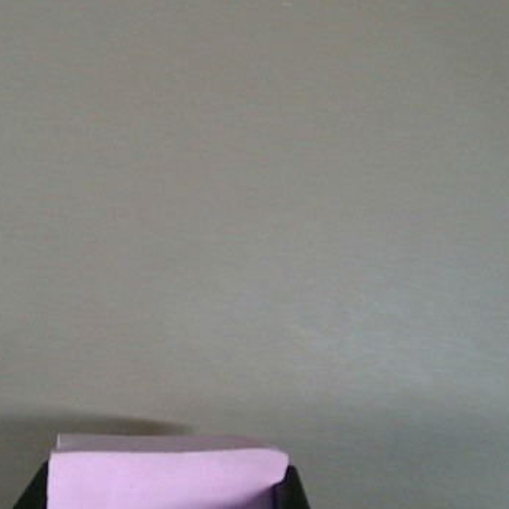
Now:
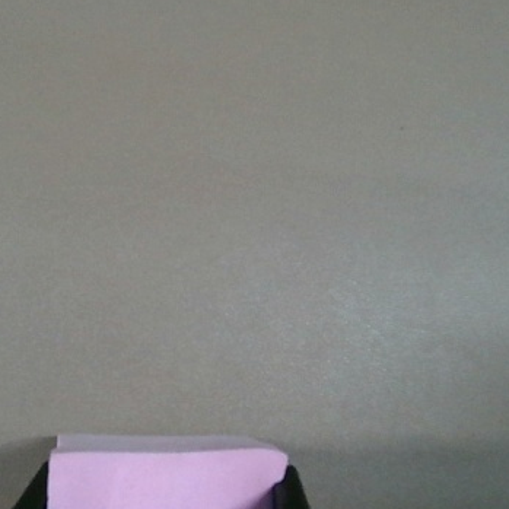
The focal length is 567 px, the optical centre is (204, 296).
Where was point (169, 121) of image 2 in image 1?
[167, 316]
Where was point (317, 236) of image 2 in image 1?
[292, 439]
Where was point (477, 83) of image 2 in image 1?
[473, 291]
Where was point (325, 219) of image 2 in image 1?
[303, 422]
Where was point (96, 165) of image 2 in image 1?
[92, 356]
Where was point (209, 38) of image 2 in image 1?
[218, 231]
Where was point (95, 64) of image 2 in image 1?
[103, 253]
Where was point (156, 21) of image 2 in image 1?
[169, 210]
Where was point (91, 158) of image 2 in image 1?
[87, 349]
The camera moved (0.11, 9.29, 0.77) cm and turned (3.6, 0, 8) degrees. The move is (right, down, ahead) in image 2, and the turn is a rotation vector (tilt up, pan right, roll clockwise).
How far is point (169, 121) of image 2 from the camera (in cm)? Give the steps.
Same point in image 1: (167, 316)
Lens distortion: small
Without the rotation = (167, 316) rotated by (-3.6, 0, -8) degrees = (172, 357)
Disparity in y = 357 - 121 = 236 px
Pixels from centre = 357 - 296 = 61 px
Depth = (focal length * move down - pixels from centre * move ahead) / disparity = (567 * 9.29 - 61 * 0.77) / 236 = (5267.43 - 46.97) / 236 = 5220.46 / 236 = 22.1 cm
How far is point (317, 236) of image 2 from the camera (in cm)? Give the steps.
Same point in image 1: (292, 439)
Lens distortion: small
Without the rotation = (292, 439) rotated by (-3.6, 0, -8) degrees = (315, 463)
Disparity in y = 463 - 236 = 227 px
Pixels from centre = 463 - 296 = 167 px
Depth = (focal length * move down - pixels from centre * move ahead) / disparity = (567 * 9.29 - 167 * 0.77) / 227 = (5267.43 - 128.59) / 227 = 5138.84 / 227 = 22.6 cm
